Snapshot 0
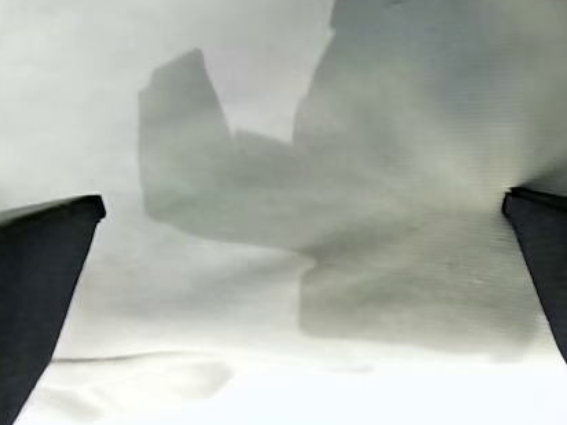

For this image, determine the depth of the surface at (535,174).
85 mm

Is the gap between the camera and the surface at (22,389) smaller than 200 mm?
Yes

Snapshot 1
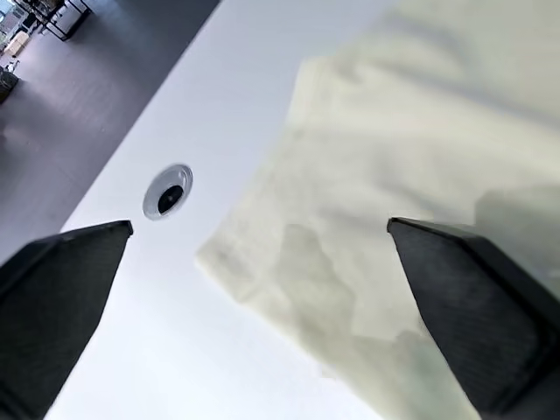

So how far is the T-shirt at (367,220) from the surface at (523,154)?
78 mm

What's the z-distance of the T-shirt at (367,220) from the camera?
152 mm

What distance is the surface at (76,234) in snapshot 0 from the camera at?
96 mm

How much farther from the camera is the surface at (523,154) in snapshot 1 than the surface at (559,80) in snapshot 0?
51 mm

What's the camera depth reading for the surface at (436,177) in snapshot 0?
91 mm

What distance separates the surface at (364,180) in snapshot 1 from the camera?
164 mm

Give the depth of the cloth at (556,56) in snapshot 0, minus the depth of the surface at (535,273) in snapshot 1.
-32 mm

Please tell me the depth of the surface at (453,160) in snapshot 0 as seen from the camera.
88 mm

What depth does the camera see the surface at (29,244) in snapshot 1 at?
66 mm

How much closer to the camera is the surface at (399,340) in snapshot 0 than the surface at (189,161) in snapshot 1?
170 mm

